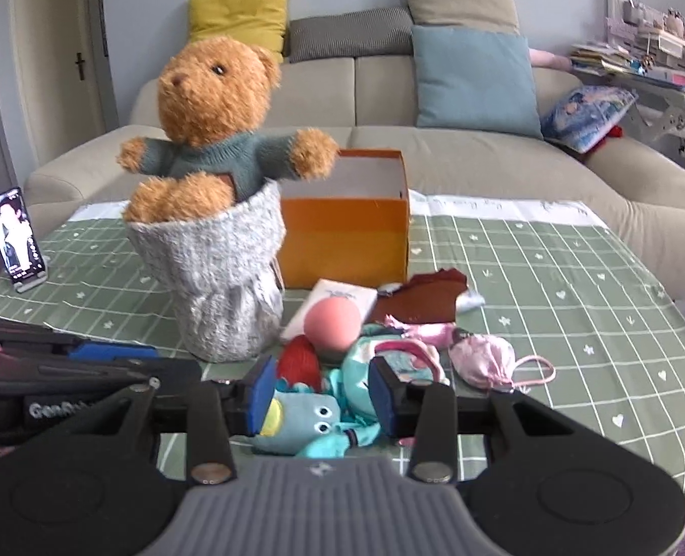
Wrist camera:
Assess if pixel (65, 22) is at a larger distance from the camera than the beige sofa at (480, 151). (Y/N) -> Y
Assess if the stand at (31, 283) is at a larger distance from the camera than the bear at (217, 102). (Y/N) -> Y
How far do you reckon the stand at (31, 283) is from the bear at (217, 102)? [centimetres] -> Straight line: 48 centimetres.
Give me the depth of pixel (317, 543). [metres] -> It's 0.04 metres away.
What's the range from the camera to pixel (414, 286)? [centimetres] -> Roughly 42 centimetres from the viewpoint.
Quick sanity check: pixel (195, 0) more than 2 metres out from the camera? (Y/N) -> N
